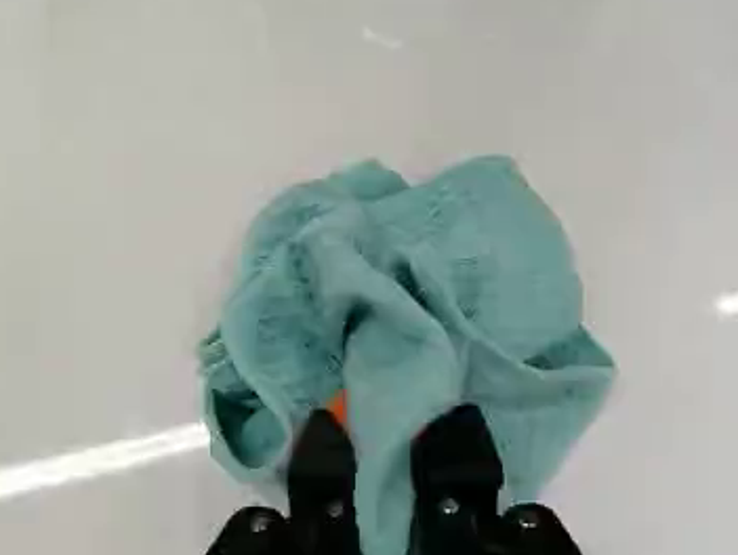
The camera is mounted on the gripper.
(1) In this picture, how far from the camera is the glossy white worktop at <22, 244> in cm?
Solution: Around 24.3 cm.
(2) Between the point at <427, 78> and the point at <228, 200>, which is at greater depth?
Solution: The point at <427, 78>.
(3) Is the point at <112, 186> or the point at <617, 507> the nearer one?
Solution: The point at <617, 507>.
(4) Guess how far the point at <686, 137> is from the lens. I need it in cm.
Solution: Around 27.5 cm.
(5) Seen from the camera, which is farther off, the point at <419, 280> or the point at <678, 238>?
Solution: The point at <678, 238>.
(6) What's the spatial distance between the glossy white worktop at <22, 244> and the point at <678, 238> in cm?
Solution: Around 31.6 cm.
